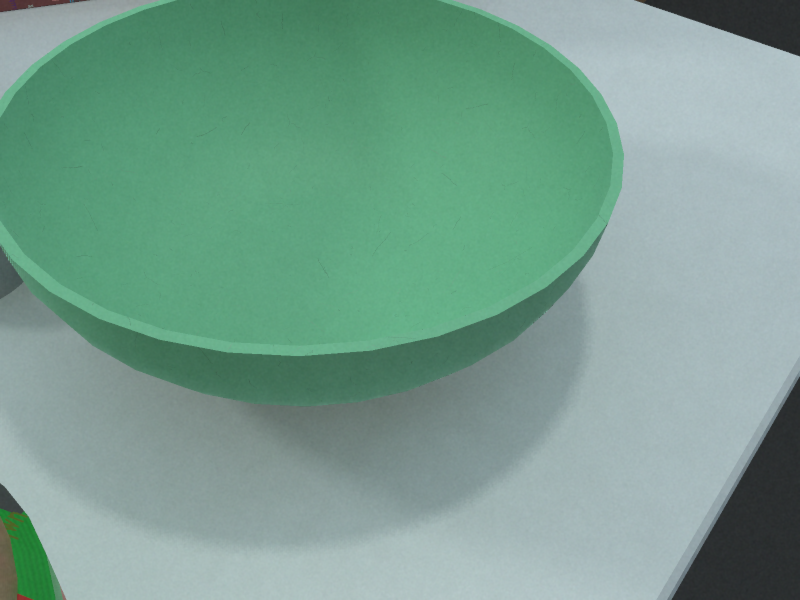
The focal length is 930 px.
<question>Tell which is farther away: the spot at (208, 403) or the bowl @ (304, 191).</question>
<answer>the bowl @ (304, 191)</answer>
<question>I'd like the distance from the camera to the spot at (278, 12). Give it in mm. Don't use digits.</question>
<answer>three hundred twenty-four millimetres</answer>
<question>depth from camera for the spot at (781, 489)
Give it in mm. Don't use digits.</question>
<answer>one thousand one millimetres</answer>
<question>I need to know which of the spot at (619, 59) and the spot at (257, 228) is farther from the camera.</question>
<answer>the spot at (619, 59)</answer>
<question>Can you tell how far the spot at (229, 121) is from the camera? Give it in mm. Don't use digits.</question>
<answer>three hundred twenty-seven millimetres</answer>
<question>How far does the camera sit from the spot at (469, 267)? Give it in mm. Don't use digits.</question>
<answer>two hundred ninety-five millimetres</answer>
